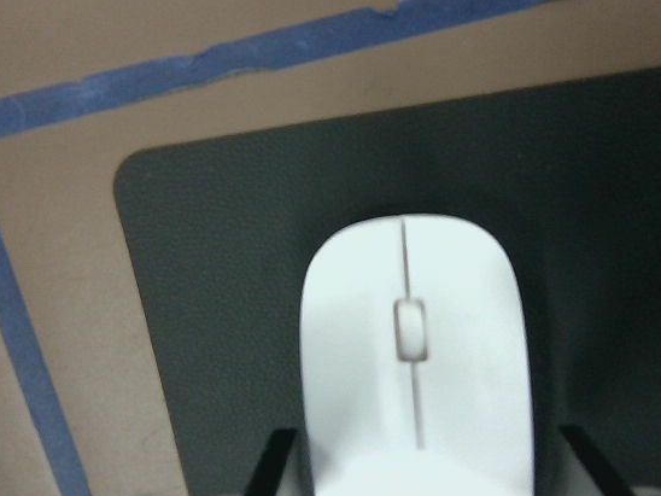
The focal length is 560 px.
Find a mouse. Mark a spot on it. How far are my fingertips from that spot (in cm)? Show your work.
Where the fingertips would meet: pixel (426, 455), depth ~ 16.0 cm
Mouse: pixel (417, 389), depth ~ 14.5 cm
Forward = object depth - fingertip depth = 14.5 - 16.0 = -1.5 cm
Right of the fingertips ~ -0.3 cm
Down from the fingertips ~ -2.3 cm
Distance = sqrt(forward**2 + right**2 + down**2) = sqrt((-1.5)**2 + (-0.3)**2 + (-2.3)**2) = 2.8 cm
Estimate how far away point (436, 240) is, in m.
0.140
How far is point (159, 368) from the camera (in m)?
0.165
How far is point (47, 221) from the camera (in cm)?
15.6
